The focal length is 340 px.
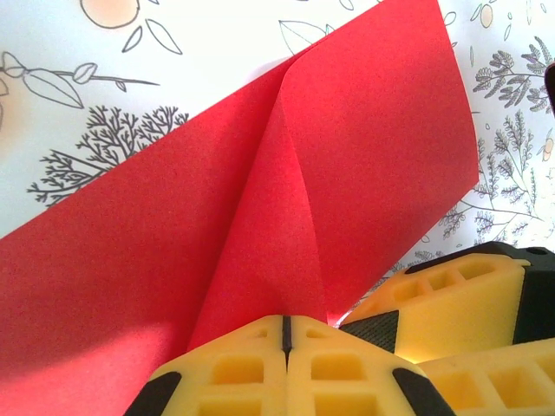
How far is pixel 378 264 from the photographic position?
14.3cm

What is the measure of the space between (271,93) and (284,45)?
0.015 metres

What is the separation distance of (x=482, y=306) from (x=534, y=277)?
0.058 ft

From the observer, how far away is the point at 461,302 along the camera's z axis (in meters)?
0.108

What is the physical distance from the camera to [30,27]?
0.072 meters

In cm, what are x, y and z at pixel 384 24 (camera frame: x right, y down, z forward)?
(3.7, -6.6, 12.0)

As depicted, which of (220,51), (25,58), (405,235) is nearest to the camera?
(25,58)

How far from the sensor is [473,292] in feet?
0.349

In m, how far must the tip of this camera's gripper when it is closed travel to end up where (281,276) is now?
0.016

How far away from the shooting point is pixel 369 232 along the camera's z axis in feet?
0.447

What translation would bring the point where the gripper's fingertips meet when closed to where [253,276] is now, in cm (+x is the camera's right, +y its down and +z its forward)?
(-0.9, -1.6, 0.0)

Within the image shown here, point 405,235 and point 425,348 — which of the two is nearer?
point 425,348

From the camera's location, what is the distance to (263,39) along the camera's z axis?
0.099m

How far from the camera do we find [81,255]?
8.6cm

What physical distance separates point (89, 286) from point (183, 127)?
4.9cm

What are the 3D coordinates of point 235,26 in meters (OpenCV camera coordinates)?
(-0.013, -0.051, 0.094)

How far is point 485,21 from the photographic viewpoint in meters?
0.147

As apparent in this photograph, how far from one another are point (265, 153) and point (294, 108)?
0.021 meters

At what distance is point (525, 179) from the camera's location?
0.636 feet

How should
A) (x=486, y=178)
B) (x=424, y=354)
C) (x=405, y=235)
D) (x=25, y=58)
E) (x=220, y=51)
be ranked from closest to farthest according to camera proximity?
1. (x=25, y=58)
2. (x=220, y=51)
3. (x=424, y=354)
4. (x=405, y=235)
5. (x=486, y=178)

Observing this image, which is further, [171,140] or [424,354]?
[424,354]

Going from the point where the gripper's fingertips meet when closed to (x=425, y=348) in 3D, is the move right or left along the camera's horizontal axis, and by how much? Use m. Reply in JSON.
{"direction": "right", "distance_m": 0.047}

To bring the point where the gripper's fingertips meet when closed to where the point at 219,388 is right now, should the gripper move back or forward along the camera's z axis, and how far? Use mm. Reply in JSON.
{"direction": "back", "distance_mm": 36}

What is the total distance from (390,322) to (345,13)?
103 millimetres

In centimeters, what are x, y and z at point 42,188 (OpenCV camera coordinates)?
(-5.6, -0.5, 7.9)

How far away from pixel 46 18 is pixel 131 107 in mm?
24

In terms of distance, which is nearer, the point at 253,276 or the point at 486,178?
the point at 253,276
